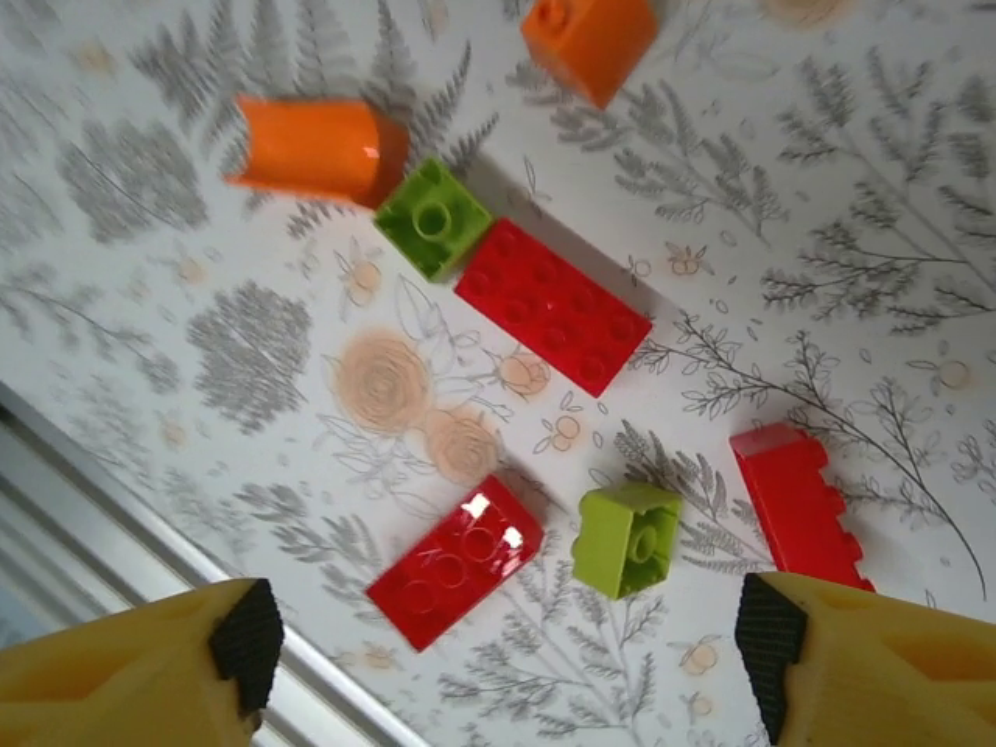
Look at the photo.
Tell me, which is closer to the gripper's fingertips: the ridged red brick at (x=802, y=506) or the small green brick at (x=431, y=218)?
the ridged red brick
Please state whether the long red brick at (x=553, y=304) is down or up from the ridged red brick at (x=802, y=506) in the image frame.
up
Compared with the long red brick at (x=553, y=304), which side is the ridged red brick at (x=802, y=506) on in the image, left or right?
right
